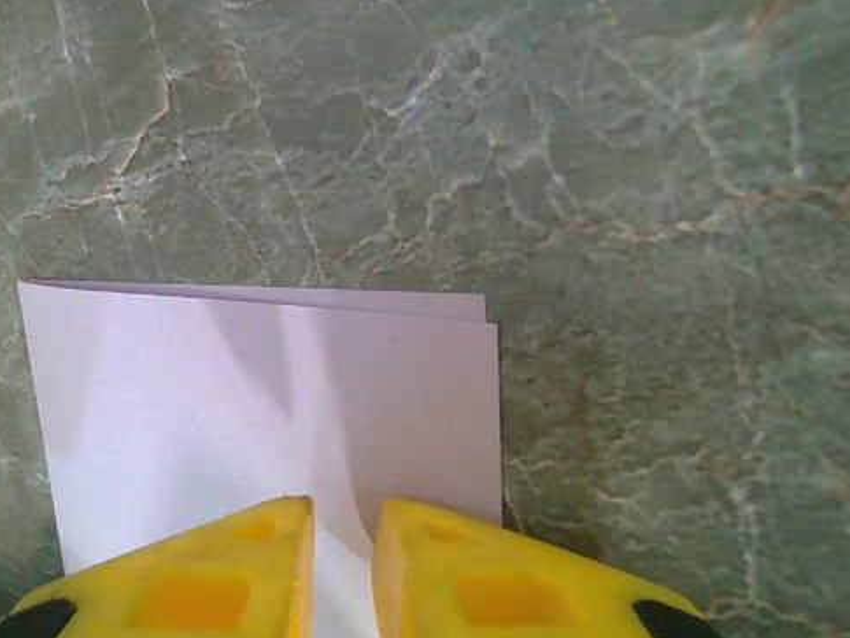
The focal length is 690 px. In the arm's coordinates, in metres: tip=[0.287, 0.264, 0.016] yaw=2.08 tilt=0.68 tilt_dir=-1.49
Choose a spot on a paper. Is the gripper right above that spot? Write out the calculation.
Paper: at (195, 404)
Going straight down, the gripper lands at: (362, 523)
Offset right in the picture: about -0.032 m
Offset up in the picture: about 0.010 m
Picture right, in the arm's axes = (cos(yaw), sin(yaw)) = (cos(2.08), sin(2.08)) = (-0.487, 0.873)
Picture up, in the arm's axes = (-sin(yaw), cos(yaw)) = (-0.873, -0.487)
Move = offset right * picture right + offset up * picture up = -0.032 * (-0.487, 0.873) + 0.010 * (-0.873, -0.487) = (0.007, -0.033) m
Goal = tip + move = (0.287, 0.264) + (0.007, -0.033) = (0.294, 0.231) m
Distance to move = sqrt(0.007^2 + (-0.033)^2) = 0.034 m
Lined up (within 0.02 m)? 0.034 >= 0.02, so no
